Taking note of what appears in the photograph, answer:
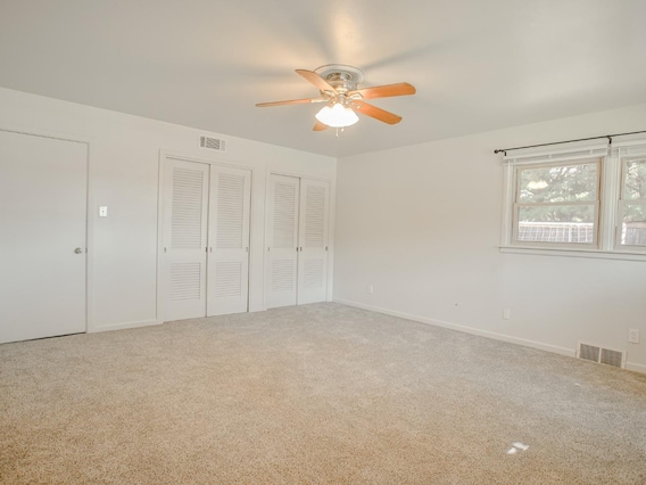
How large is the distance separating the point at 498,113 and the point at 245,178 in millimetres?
3216

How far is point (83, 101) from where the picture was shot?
382 cm

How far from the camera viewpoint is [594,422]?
7.61 feet

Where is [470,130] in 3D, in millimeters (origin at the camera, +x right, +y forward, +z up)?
(1698, 4233, 1290)

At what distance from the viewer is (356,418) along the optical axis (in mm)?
2327

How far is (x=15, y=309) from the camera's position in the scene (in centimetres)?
369

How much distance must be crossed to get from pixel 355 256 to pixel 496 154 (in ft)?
8.32

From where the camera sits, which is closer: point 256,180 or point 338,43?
point 338,43

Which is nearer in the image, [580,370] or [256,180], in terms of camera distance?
[580,370]

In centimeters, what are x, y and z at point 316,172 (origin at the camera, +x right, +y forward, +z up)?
(-9, 591, 111)

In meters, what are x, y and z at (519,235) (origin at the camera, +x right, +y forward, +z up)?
(2.19, 4.09, 0.08)

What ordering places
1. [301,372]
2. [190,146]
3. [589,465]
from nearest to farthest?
[589,465], [301,372], [190,146]

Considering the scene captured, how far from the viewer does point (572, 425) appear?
2.29m

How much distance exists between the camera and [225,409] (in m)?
2.42

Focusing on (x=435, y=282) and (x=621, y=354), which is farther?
(x=435, y=282)

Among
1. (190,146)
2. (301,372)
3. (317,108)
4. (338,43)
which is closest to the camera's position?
(338,43)

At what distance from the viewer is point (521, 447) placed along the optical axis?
2035 mm

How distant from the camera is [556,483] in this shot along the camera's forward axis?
1.75 metres

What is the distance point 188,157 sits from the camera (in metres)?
4.63

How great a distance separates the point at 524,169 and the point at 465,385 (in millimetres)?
2517

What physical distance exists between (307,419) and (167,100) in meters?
3.13

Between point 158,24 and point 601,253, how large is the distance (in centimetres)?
408

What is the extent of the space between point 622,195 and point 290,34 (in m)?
3.29
